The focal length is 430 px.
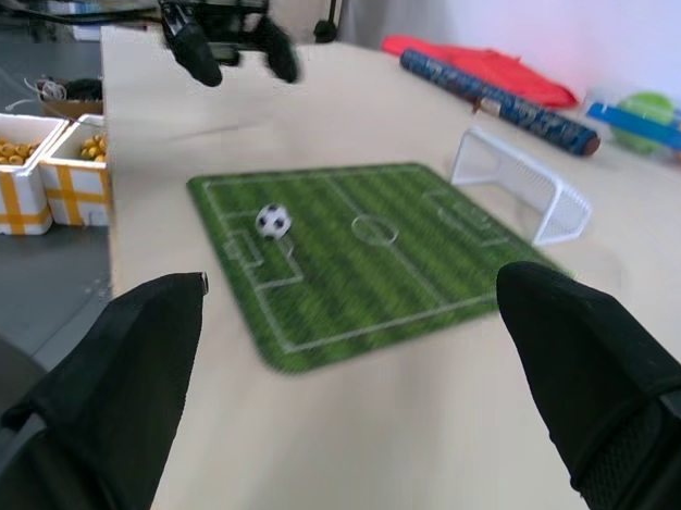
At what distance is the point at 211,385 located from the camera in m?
0.19

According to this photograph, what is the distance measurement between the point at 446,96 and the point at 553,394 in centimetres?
66.5

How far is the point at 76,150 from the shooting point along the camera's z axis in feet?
4.70

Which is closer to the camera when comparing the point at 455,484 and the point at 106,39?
the point at 455,484

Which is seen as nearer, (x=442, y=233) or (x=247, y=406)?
(x=247, y=406)

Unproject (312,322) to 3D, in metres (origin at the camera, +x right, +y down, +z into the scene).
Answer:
(-0.015, 0.036, 0.228)

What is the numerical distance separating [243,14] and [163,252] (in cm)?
18.2

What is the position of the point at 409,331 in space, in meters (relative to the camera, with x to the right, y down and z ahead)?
(0.038, 0.041, 0.235)

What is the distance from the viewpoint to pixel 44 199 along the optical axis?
4.196ft

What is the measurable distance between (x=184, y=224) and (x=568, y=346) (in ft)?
0.82

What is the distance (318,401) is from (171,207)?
176mm

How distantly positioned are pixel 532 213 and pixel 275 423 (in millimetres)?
301

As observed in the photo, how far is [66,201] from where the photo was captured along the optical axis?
1315 mm

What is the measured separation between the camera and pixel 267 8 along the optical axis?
308 mm

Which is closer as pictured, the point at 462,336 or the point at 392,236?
the point at 462,336

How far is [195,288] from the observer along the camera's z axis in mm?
99

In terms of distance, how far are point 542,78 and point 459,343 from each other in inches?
30.15

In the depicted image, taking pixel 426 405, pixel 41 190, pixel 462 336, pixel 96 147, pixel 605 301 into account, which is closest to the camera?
pixel 605 301

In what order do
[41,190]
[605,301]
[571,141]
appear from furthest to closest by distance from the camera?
[41,190], [571,141], [605,301]

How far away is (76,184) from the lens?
1291 millimetres

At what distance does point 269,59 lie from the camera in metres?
0.29

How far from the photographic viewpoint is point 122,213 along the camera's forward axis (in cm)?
27.6

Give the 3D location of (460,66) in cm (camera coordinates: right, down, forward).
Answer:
(21.5, -33.7, 75.7)
